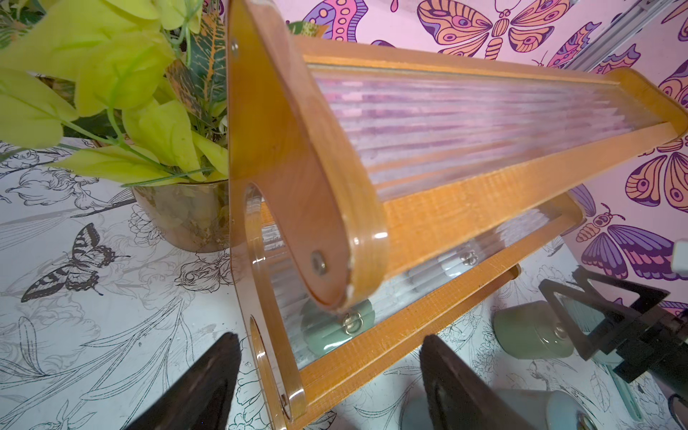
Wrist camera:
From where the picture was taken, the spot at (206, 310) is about 30 centimeters away.
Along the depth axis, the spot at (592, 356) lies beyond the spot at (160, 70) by 11 centimeters.
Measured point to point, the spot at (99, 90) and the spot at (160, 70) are 3 centimeters apart.
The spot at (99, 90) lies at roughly 13 centimeters from the camera.
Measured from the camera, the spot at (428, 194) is 8 centimeters away.
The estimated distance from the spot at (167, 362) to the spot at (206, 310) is 6 centimeters.
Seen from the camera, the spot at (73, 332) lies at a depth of 25 centimeters.
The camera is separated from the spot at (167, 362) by 26 centimeters.
